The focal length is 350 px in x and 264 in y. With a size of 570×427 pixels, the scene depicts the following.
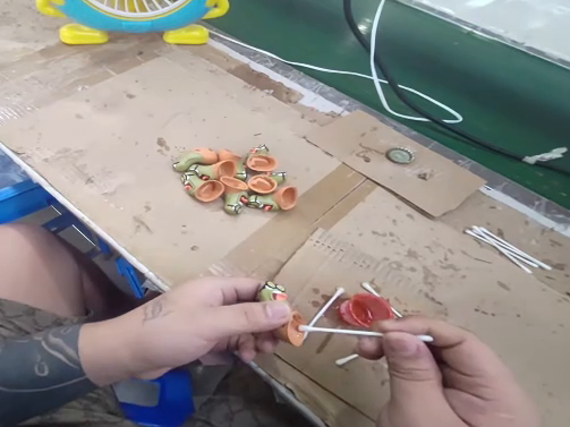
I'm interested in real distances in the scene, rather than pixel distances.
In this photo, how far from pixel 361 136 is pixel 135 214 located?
1.072ft

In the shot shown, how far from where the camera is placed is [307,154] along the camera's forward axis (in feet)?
1.531

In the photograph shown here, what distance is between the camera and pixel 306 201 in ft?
1.410

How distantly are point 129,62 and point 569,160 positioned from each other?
0.642m

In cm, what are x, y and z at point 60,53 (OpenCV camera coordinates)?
(-31.4, -30.8, 41.8)

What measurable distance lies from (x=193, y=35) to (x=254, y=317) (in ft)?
1.757

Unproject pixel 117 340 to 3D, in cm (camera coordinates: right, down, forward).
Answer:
(-11.0, 11.3, 22.6)

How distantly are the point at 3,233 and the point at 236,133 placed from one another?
0.346 metres

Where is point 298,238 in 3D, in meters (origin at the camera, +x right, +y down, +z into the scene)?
(0.010, 0.034, 0.405)

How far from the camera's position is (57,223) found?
503 mm

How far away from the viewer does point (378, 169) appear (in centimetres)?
48.6

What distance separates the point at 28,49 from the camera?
402 millimetres

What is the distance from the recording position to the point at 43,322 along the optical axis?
368 millimetres

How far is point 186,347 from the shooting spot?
23.1 cm

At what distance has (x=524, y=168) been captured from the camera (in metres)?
0.593

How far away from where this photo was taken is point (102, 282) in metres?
0.515
